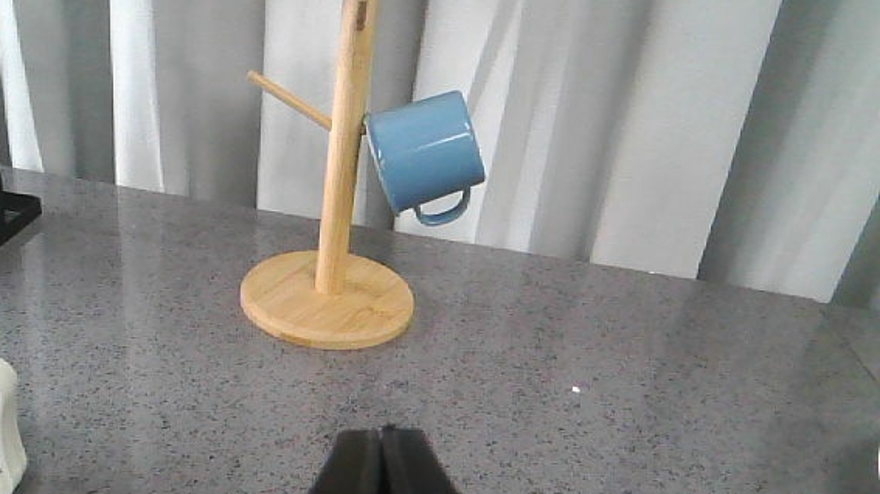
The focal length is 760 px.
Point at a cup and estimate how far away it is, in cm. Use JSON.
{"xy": [422, 140], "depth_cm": 49.3}
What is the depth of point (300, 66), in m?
0.682
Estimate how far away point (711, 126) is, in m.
0.620
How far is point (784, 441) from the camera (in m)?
0.498
